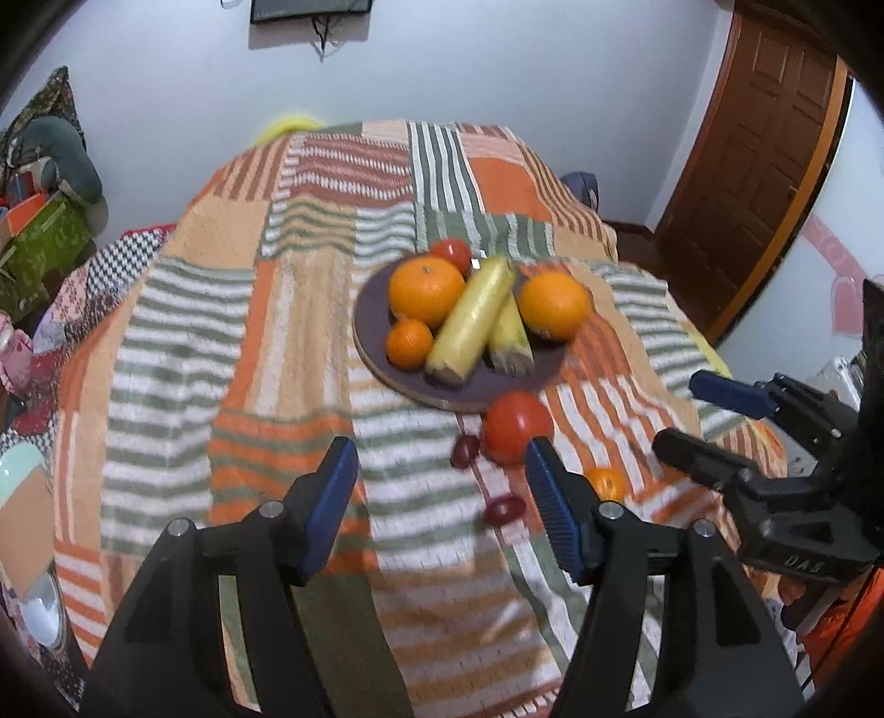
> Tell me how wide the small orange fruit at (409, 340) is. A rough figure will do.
3 centimeters
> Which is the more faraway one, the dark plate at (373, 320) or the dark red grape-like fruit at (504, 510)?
the dark plate
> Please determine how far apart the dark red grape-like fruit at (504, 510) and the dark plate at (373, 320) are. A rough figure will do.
19 centimeters
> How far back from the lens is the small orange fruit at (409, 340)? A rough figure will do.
25 centimeters
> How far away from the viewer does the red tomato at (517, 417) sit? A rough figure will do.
21 centimeters
